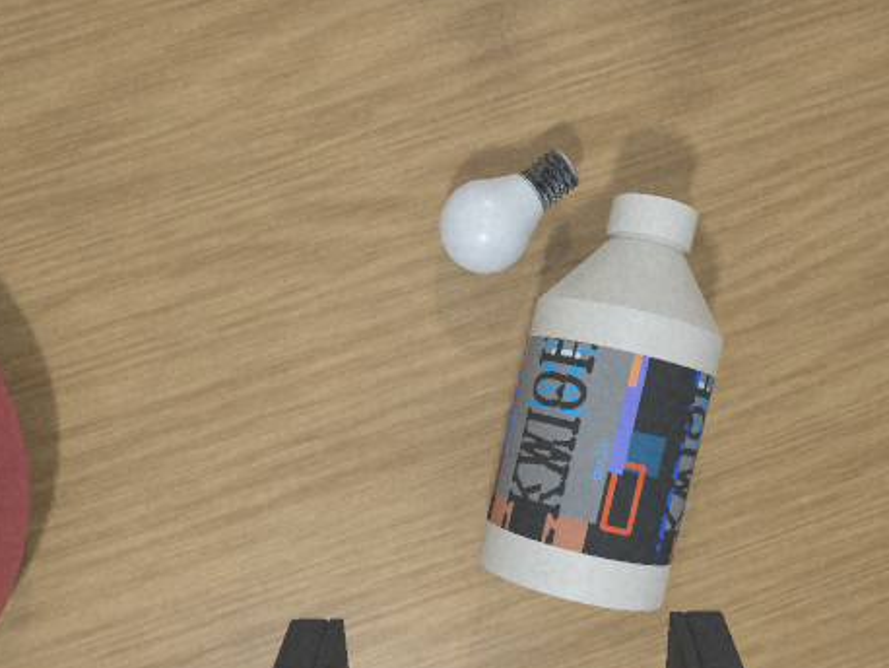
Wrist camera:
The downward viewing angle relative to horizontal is 86°.
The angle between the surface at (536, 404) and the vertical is 33°.
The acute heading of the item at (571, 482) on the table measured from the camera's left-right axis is 77°.
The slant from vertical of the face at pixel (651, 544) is 57°.
